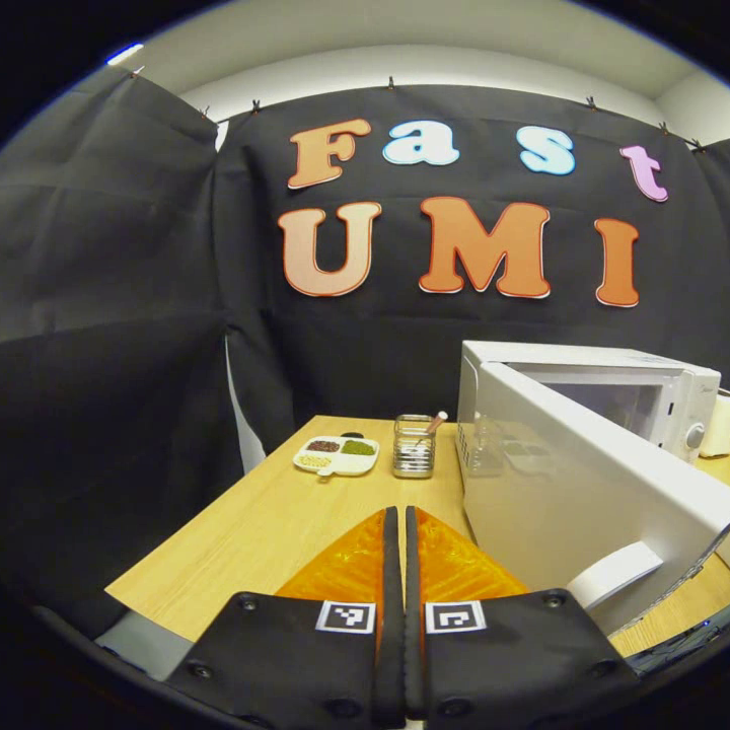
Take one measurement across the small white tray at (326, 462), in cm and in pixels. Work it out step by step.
Actual span ≈ 16.2 cm
Edges: (294, 456), (377, 456)
Span in pixels = 377 - 294 = 83 px
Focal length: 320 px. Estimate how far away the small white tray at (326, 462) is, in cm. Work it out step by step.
Depth = focal length · actual span / span in pixels = 320 · 16.2 / 83 = 62.5 cm
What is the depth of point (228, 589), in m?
0.246
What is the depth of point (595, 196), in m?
0.719
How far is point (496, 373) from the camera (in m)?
0.358
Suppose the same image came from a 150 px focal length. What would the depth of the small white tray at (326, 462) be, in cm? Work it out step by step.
Depth = focal length · actual span / span in pixels = 150 · 16.2 / 83 = 29.3 cm
